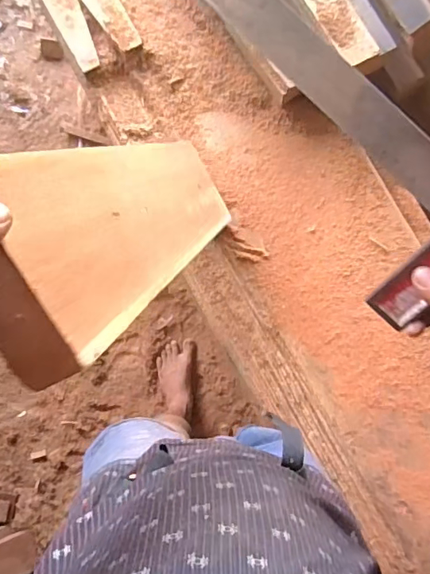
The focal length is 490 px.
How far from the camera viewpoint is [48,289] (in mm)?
303

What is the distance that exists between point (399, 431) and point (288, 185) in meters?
0.451

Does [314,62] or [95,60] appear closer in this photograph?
[314,62]

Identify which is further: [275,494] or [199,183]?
[199,183]

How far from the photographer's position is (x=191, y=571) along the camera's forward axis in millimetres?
295

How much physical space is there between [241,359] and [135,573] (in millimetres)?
512

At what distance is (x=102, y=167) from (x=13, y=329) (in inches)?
7.74

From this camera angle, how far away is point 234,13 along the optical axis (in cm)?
39.2

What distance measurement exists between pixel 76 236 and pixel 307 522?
11.15 inches

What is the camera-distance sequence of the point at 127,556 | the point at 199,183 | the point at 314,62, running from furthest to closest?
the point at 199,183 > the point at 314,62 > the point at 127,556

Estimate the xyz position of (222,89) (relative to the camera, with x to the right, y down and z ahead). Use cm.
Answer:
(1.4, -34.5, 89.0)

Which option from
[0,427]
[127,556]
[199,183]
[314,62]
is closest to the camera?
[127,556]

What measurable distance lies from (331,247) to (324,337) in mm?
154

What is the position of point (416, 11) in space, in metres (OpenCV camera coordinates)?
(0.318, -0.432, 0.796)

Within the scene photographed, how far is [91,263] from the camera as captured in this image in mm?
365

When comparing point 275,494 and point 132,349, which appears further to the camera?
point 132,349

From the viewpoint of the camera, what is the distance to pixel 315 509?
42.2 cm

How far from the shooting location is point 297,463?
503 mm

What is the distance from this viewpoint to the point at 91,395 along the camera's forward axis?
140.2cm

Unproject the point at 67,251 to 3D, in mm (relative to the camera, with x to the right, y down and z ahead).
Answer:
(-101, -23, 342)

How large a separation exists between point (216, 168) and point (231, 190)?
1.87 inches

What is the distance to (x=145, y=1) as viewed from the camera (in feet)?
3.022

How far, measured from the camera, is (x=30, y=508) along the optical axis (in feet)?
4.463
